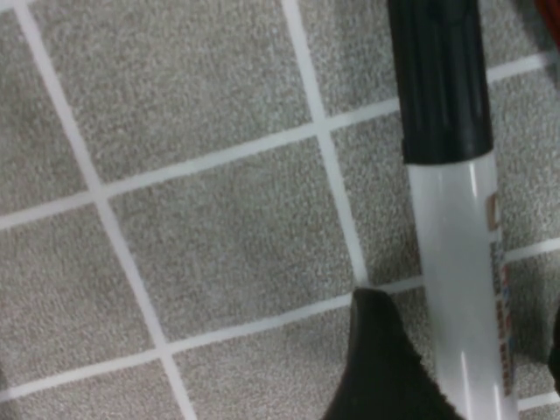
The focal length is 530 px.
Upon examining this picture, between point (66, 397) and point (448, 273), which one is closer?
point (448, 273)

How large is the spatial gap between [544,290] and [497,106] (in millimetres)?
43

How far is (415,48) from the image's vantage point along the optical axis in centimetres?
9.1

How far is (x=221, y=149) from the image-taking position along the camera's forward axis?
0.109 metres

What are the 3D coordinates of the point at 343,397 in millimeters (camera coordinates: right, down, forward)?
(9, 23, 68)

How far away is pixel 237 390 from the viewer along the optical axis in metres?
0.126

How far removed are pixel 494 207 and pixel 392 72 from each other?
0.033 meters

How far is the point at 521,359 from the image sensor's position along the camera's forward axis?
4.87 inches

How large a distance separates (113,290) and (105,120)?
0.123 ft

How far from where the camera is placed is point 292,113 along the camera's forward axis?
0.107m

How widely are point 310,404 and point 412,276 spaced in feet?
0.131

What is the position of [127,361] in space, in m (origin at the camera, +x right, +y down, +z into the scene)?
(-0.034, 0.034, 0.124)

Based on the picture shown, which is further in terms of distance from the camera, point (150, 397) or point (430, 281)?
point (150, 397)

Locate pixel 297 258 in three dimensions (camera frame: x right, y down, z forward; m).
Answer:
(0.005, 0.009, 0.117)

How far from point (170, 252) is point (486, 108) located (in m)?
0.070

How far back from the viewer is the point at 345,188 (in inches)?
4.41

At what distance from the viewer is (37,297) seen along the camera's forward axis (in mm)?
119

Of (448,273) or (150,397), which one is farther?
(150,397)

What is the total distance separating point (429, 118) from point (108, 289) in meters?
0.077

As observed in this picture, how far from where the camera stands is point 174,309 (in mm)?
120

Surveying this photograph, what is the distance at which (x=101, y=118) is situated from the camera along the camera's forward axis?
0.108m
